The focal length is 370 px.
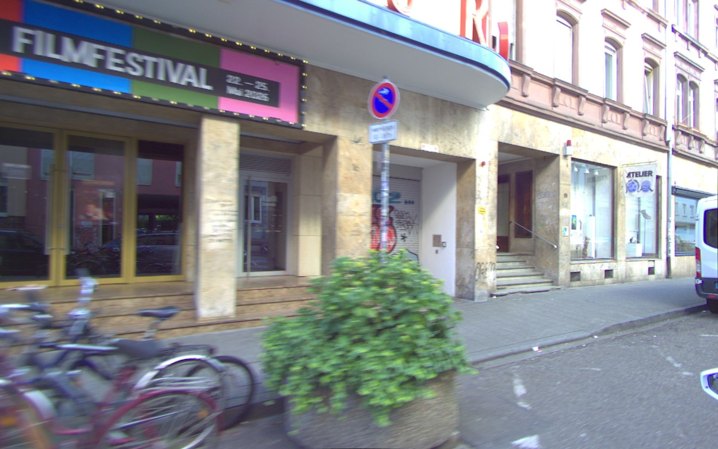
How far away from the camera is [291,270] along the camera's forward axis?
7866mm

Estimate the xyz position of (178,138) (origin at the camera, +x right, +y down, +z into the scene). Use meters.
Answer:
(-3.37, -1.57, 6.76)

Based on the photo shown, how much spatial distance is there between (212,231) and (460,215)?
5228 mm

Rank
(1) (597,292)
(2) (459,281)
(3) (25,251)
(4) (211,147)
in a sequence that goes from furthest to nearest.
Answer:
(3) (25,251)
(1) (597,292)
(2) (459,281)
(4) (211,147)

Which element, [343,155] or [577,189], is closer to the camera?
[343,155]

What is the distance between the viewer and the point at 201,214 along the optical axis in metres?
5.14

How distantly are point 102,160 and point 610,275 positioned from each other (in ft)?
58.2

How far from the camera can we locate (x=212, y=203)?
5215 mm

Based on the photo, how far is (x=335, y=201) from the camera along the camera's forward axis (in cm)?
618

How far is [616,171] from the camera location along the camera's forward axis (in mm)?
11327

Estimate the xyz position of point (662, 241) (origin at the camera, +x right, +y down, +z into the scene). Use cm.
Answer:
(1056, 50, 1291)

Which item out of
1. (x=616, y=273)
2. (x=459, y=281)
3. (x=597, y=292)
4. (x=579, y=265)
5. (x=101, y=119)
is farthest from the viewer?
(x=616, y=273)

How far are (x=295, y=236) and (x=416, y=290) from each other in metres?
3.32

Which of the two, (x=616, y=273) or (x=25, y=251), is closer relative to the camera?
(x=616, y=273)

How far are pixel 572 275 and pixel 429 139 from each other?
622 centimetres

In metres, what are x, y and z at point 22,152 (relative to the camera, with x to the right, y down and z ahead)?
(-14.89, -3.13, 16.19)

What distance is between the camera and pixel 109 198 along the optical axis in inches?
246

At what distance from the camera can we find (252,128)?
6022 millimetres

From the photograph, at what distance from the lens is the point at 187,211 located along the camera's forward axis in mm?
6622

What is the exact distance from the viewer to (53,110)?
18.5ft

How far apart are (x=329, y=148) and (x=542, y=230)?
673 centimetres

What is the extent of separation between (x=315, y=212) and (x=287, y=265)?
127 centimetres

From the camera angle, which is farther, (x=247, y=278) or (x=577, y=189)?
(x=577, y=189)
